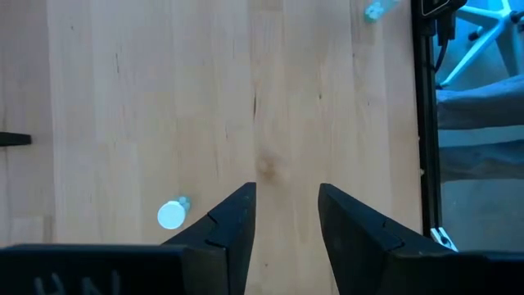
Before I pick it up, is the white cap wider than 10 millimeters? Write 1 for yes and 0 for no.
1
